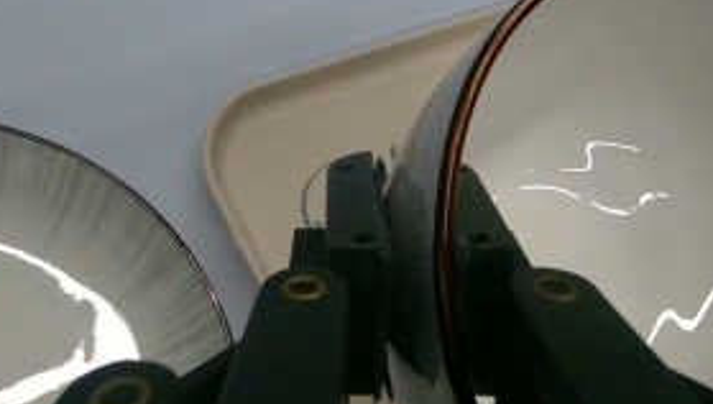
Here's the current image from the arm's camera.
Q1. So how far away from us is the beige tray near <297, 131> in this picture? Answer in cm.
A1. The beige tray near <297, 131> sits about 21.6 centimeters away.

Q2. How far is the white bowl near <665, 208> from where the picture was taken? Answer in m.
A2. The white bowl near <665, 208> sits about 0.118 meters away.

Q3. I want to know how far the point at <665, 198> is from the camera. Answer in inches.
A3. About 4.6 inches.

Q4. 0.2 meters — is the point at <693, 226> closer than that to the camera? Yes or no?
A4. yes

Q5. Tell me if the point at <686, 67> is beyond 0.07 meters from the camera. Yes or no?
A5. yes

